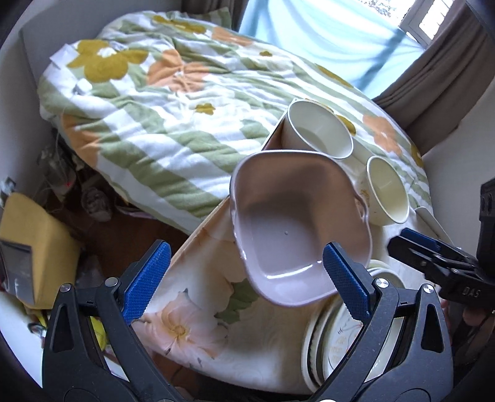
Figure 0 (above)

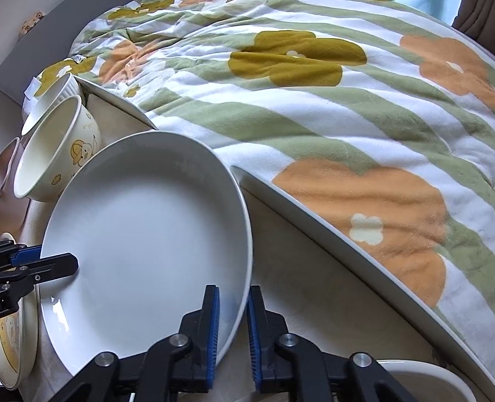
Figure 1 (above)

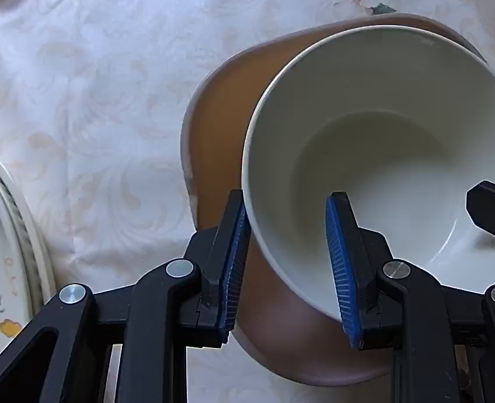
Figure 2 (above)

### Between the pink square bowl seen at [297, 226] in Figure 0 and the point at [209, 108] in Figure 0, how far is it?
It's about 46.8cm.

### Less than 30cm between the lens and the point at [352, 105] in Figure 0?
nope

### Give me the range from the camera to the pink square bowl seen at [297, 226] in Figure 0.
Somewhere near 22.5cm.

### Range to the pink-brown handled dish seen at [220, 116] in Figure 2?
Around 14.5cm.

